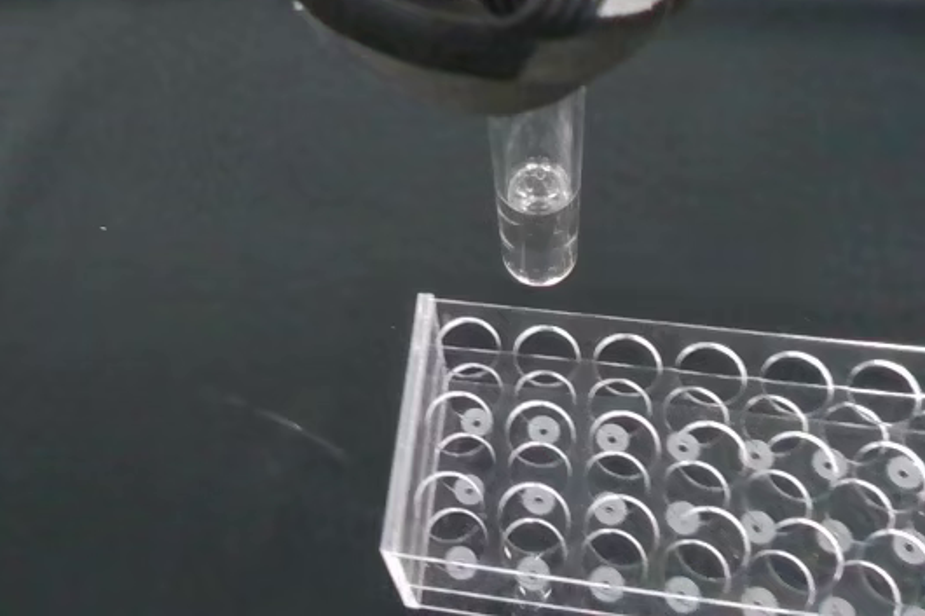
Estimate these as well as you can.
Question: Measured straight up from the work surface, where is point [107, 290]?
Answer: Its height is 0.0 cm.

